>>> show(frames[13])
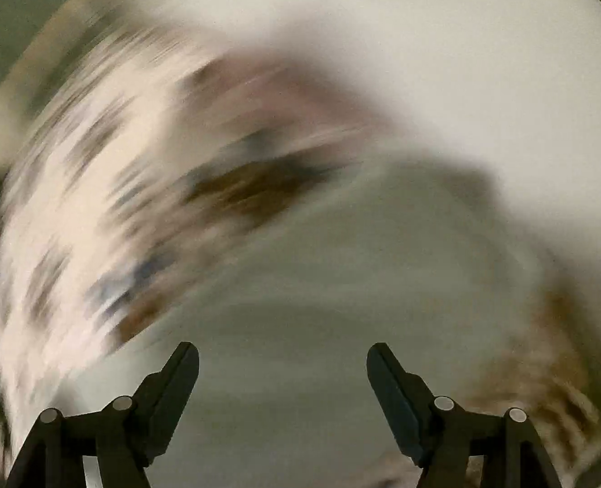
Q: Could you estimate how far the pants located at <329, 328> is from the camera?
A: 129 millimetres
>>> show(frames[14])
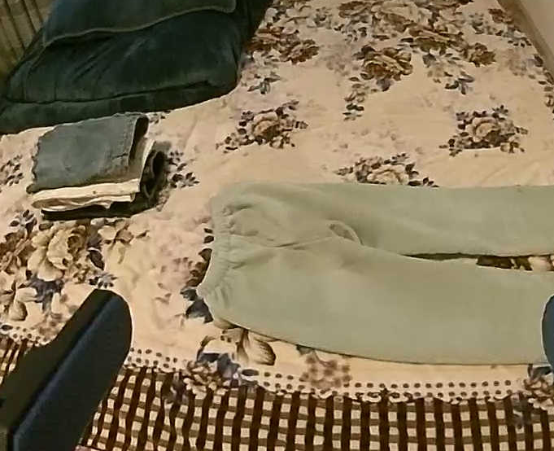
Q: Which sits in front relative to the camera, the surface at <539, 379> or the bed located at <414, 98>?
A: the surface at <539, 379>
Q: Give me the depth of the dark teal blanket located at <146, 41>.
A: 1517 millimetres
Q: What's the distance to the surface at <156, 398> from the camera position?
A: 883 millimetres
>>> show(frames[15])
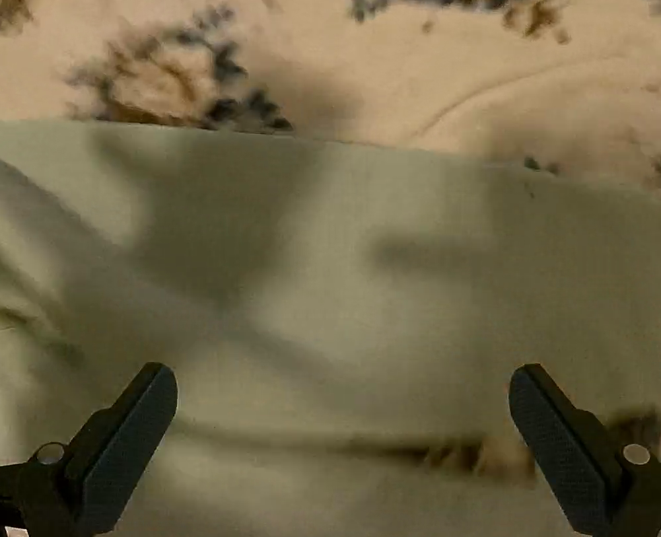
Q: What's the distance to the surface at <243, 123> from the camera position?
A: 195 millimetres
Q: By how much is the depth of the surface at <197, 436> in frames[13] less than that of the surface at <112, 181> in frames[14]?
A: 1026 millimetres
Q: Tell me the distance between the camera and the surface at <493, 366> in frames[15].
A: 176 millimetres
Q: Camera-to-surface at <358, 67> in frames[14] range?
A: 1478 millimetres
